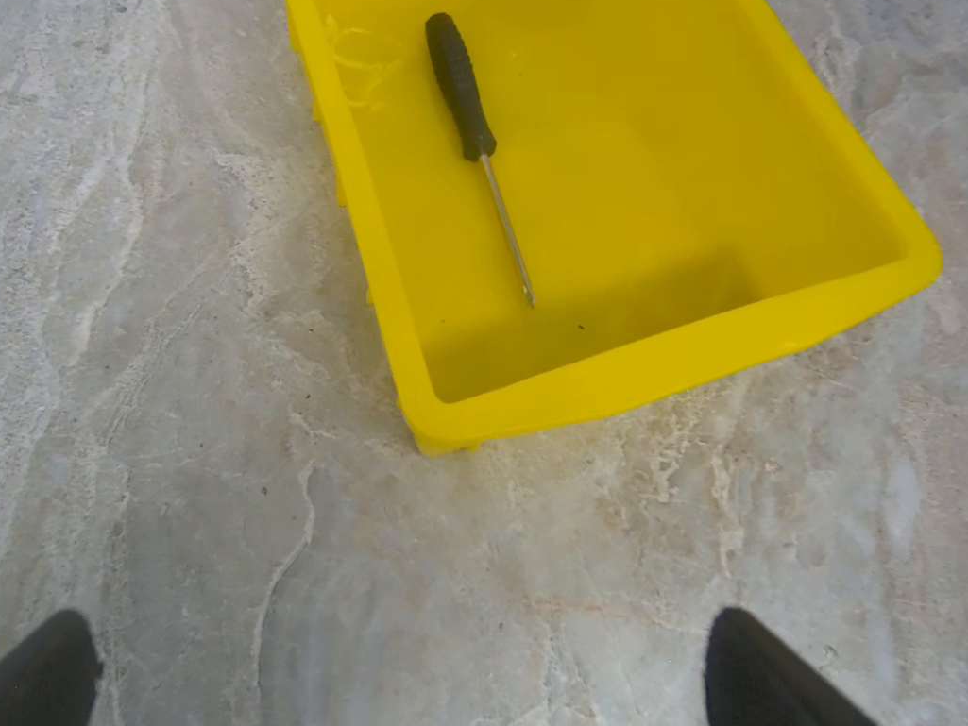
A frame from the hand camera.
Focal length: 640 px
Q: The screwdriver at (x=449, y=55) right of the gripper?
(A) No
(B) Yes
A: (B)
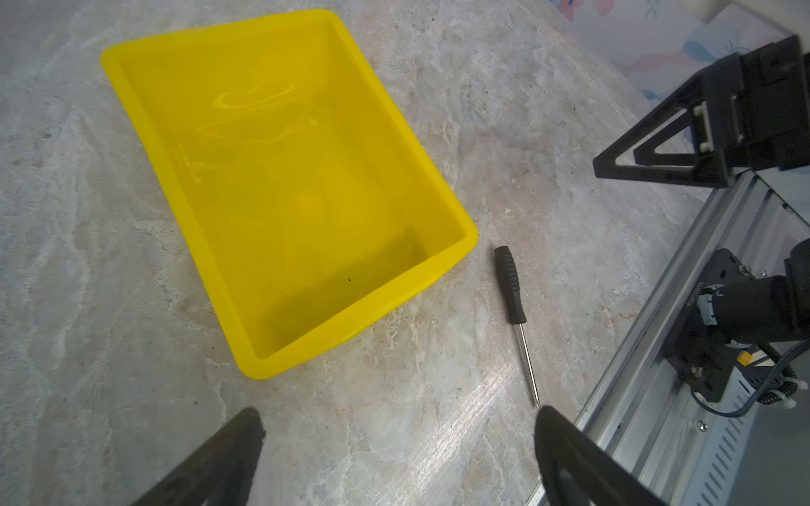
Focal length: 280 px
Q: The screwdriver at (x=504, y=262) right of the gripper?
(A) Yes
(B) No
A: (A)
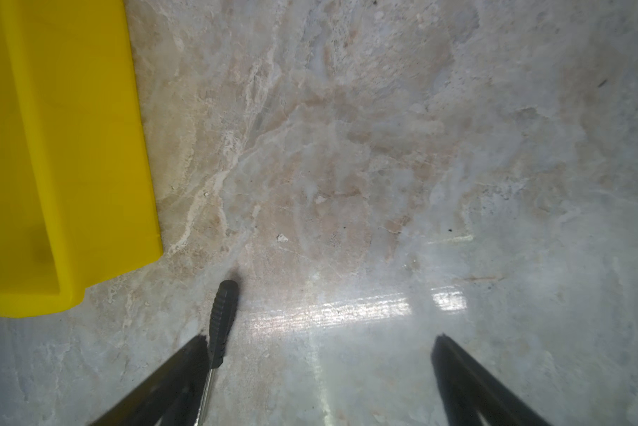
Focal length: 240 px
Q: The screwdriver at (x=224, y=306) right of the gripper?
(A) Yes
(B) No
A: (B)
